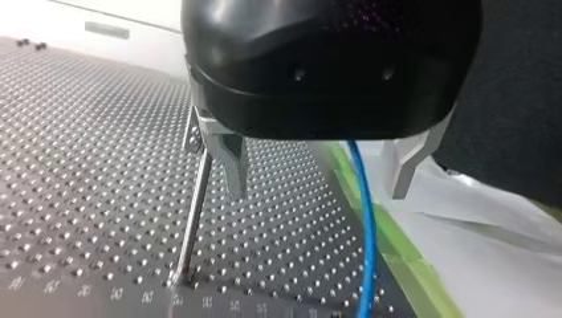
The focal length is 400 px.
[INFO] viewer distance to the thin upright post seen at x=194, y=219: 279 mm
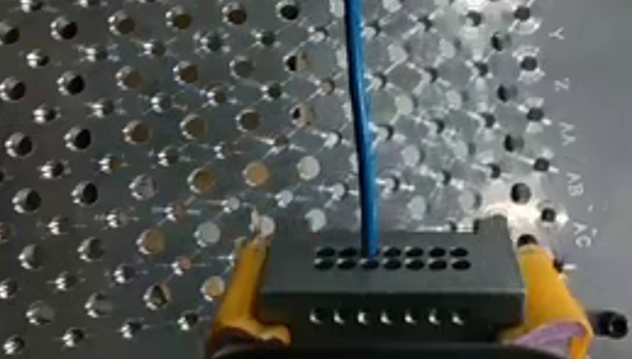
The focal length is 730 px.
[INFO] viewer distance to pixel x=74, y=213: 272 mm
